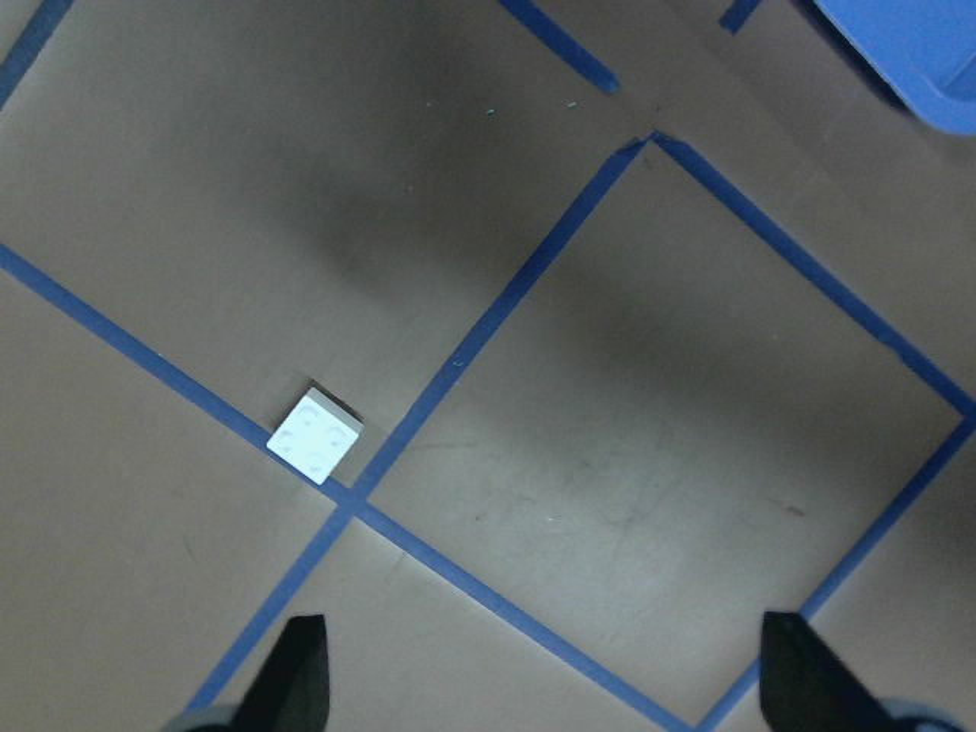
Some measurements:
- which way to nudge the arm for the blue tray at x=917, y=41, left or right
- right
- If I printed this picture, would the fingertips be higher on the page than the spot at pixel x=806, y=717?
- yes
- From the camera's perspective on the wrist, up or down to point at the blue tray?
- up
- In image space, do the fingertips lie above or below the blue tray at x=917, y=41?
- below
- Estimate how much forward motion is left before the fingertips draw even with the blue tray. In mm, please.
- 190 mm
